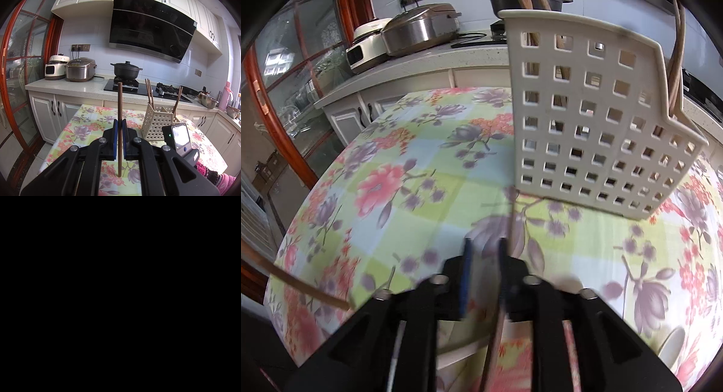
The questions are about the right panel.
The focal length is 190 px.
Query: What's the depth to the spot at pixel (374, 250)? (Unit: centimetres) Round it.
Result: Around 15 cm.
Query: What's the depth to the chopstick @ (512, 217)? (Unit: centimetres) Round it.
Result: Around 16 cm.
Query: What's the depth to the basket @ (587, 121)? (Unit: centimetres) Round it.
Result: Around 9 cm.
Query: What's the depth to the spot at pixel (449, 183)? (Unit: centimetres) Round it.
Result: Around 19 cm.
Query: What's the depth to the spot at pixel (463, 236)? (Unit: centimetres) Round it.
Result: Around 15 cm.
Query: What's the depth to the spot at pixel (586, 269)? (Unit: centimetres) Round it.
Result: Around 12 cm.
